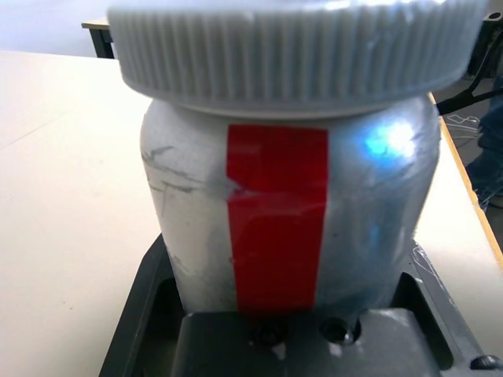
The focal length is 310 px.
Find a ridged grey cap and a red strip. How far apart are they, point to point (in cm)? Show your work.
Ridged grey cap: pixel (245, 58), depth ≈ 4.7 cm
Red strip: pixel (278, 164), depth ≈ 5.4 cm
Gap across the image ≈ 1.7 cm
Depth gap = 5.4 - 4.7 = 0.7 cm
Distance = √(gap across the image² + depth gap²) = √(1.7² + 0.7²) = 1.8 cm
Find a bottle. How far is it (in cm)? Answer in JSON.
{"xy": [291, 133], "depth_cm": 5.3}
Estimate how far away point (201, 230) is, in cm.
6.2
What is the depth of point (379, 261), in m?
0.066
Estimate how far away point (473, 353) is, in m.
0.063
